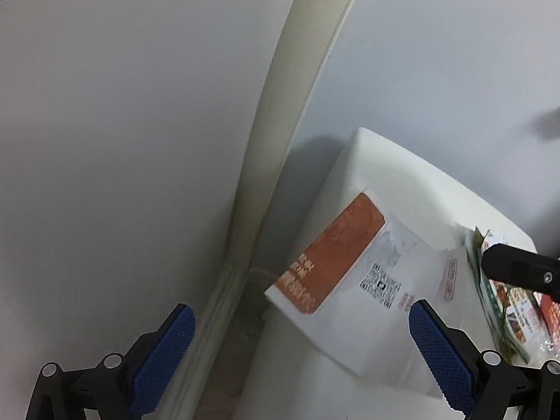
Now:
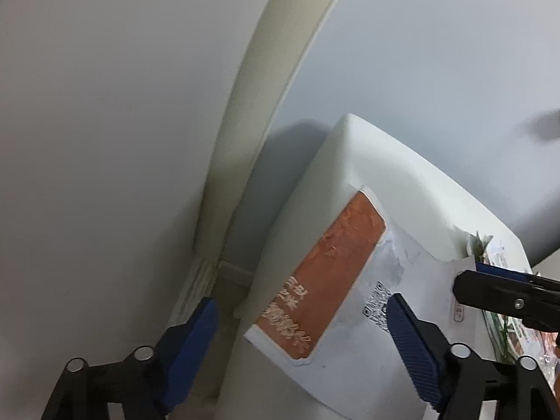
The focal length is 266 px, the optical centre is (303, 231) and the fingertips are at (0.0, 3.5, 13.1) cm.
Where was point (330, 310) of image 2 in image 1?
[333, 281]
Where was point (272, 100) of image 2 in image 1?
[293, 116]
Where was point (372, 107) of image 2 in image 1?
[381, 119]
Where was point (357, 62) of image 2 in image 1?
[365, 79]
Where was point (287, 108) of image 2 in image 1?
[306, 123]
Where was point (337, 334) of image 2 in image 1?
[337, 299]
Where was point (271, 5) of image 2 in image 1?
[285, 33]
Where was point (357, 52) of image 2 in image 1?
[364, 70]
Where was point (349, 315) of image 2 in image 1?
[348, 286]
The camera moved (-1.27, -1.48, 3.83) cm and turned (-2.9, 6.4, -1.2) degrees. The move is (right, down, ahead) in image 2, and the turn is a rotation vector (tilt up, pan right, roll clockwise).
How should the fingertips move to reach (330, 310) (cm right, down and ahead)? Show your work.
Match in image 1: (333, 281)
Lens distortion: small
Corrected for the turn = (333, 281) rotated by (2.9, -6.4, 1.2) degrees = (302, 267)
Disparity in y = 267 - 310 = -43 px
Pixels from centre = 267 - 231 = 36 px
Depth = (focal length · move down - pixels from centre · move ahead) / disparity = (266 · (-1.48) - 36 · 3.83) / (-43) = (-393.68 - 137.88) / (-43) = -531.56 / (-43) = 12.4 cm
Right of the camera = (x - centre x) · depth / focal length = (330 - 303) · 12.4 / 266 = 1.3 cm
Down from the camera = (y - centre y) · depth / focal length = (310 - 231) · 12.4 / 266 = 3.7 cm
Offset = (right, down, depth) - fingertips = (1.3, 3.7, 12.4) - (0.0, 3.5, 13.1) = (1.3, 0.2, -0.7) cm
Between the fingers? yes
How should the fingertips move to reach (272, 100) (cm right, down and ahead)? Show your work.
Match in image 1: (293, 116)
Lens distortion: too large to triangulate
Depth by eye ≈ 27.3 cm
Right of the camera ≈ -3.5 cm
Down from the camera ≈ -14.8 cm
Offset = (right, down, depth) - fingertips = (-3.5, -14.8, 27.3) - (0.0, 3.5, 13.1) = (-3.5, -18.3, 14.2) cm
Between the fingers? no
